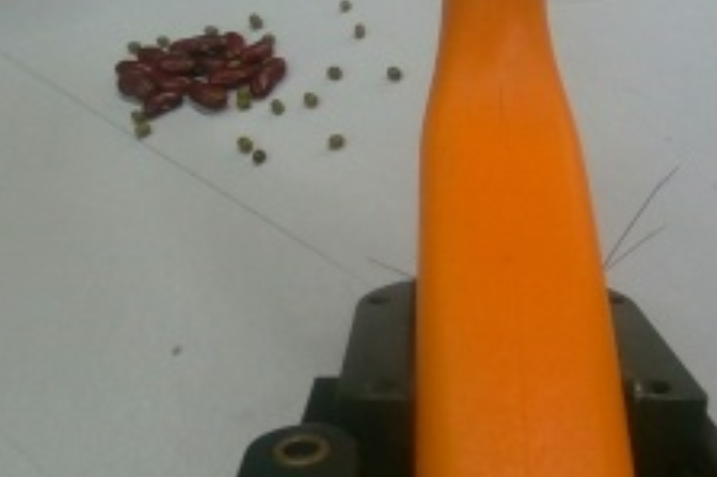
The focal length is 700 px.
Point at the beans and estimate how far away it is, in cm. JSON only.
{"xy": [200, 78], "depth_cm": 25.0}
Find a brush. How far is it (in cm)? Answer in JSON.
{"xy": [504, 158], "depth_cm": 9.5}
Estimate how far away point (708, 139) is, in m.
0.220
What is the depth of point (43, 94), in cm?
25.2
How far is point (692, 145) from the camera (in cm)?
21.8
